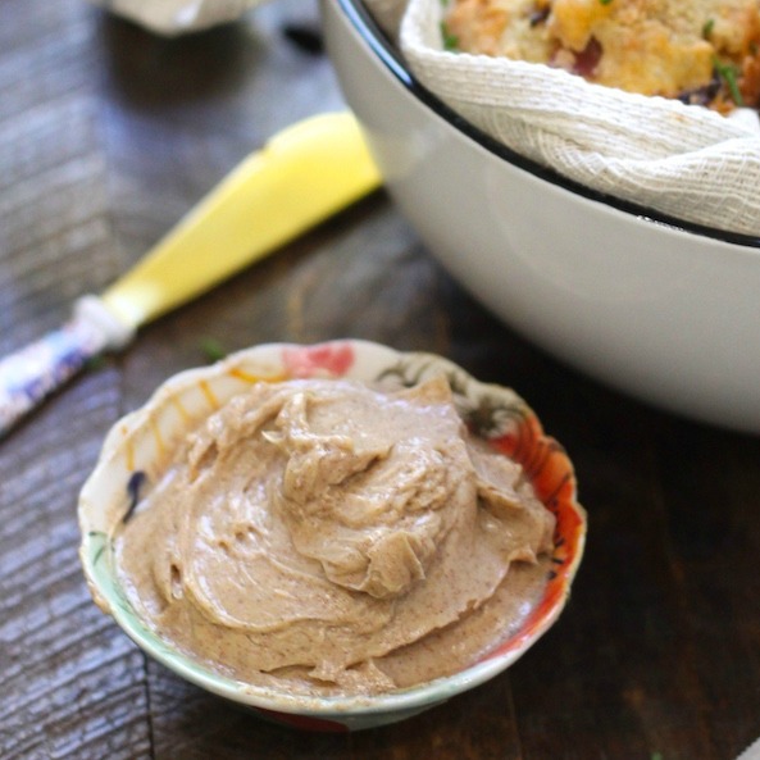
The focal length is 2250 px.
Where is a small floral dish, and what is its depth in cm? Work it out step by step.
Position in the image: (323, 360)
Edges: (78, 503), (583, 523)
Span in pixels = √((583 − 78)² + (523 − 503)²) = 505 px
Real span ≈ 10.1 cm
Depth = focal length × real span / span in pixels = 2250 × 10.1 / 505 = 45.0 cm
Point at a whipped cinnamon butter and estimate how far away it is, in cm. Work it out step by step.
Position in the image: (335, 540)
Edges: (115, 544), (550, 535)
Span in pixels = √((550 − 115)² + (544 − 535)²) = 435 px
Real span ≈ 8.3 cm
Depth = focal length × real span / span in pixels = 2250 × 8.3 / 435 = 42.9 cm
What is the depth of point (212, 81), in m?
0.57
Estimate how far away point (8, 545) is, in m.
0.47
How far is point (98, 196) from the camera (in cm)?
54.5
